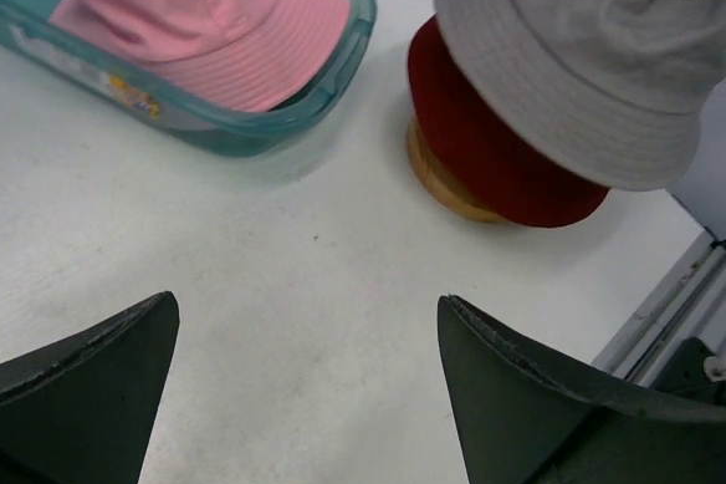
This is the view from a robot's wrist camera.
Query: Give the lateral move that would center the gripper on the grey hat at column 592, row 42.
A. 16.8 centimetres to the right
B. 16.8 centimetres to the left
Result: A. 16.8 centimetres to the right
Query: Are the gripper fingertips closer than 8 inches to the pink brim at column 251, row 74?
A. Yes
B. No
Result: B. No
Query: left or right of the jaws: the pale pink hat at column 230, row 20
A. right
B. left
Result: B. left
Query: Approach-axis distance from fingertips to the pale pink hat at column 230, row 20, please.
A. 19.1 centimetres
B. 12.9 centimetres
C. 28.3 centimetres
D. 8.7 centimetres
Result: C. 28.3 centimetres
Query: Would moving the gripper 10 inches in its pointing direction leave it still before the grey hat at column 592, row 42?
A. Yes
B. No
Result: B. No
